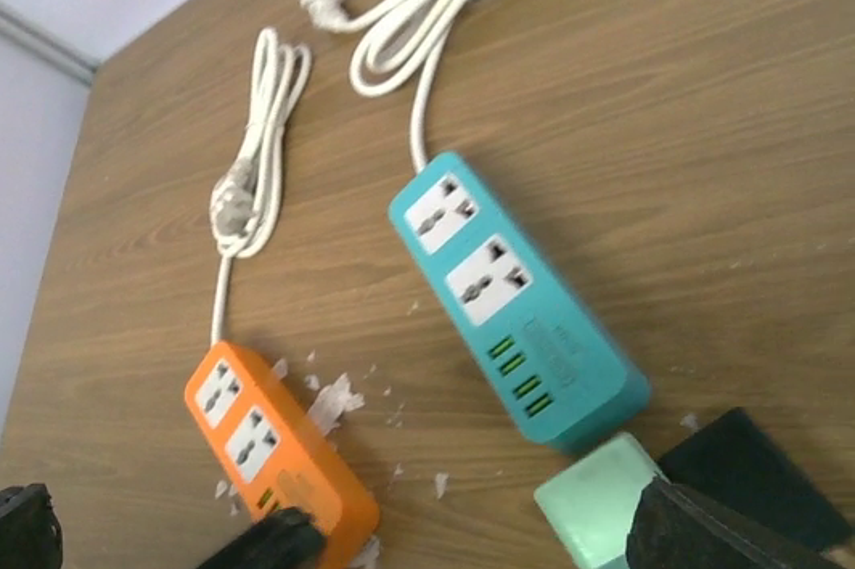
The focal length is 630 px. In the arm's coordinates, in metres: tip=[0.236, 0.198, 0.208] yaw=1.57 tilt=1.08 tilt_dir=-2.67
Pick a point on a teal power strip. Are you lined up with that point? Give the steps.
Teal power strip: at (518, 306)
Where the gripper would land, going straight down: (692, 564)
Offset right in the picture ≈ -0.039 m
Offset up in the picture ≈ 0.106 m
Picture right, in the arm's axes = (cos(yaw), sin(yaw)) = (cos(1.57), sin(1.57)) = (0.001, 1.000)
Picture up, in the arm's axes = (-sin(yaw), cos(yaw)) = (-1.000, 0.001)
Move = offset right * picture right + offset up * picture up = -0.039 * (0.001, 1.000) + 0.106 * (-1.000, 0.001) = (-0.106, -0.039) m
Target = tip + move = (0.236, 0.198) + (-0.106, -0.039) = (0.130, 0.159) m
Length of the move = sqrt((-0.106)^2 + (-0.039)^2) = 0.113 m
Lined up (within 0.02 m)? 0.113 >= 0.02, so no
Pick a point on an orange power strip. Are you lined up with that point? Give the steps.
Orange power strip: at (278, 450)
Where the gripper would land, going straight down: (692, 564)
Offset right in the picture ≈ -0.185 m
Offset up in the picture ≈ 0.064 m
Picture right, in the arm's axes = (cos(yaw), sin(yaw)) = (cos(1.57), sin(1.57)) = (0.001, 1.000)
Picture up, in the arm's axes = (-sin(yaw), cos(yaw)) = (-1.000, 0.001)
Move = offset right * picture right + offset up * picture up = -0.185 * (0.001, 1.000) + 0.064 * (-1.000, 0.001) = (-0.064, -0.185) m
Target = tip + move = (0.236, 0.198) + (-0.064, -0.185) = (0.172, 0.013) m
Length of the move = sqrt((-0.064)^2 + (-0.185)^2) = 0.196 m
Lined up (within 0.02 m)? 0.196 >= 0.02, so no
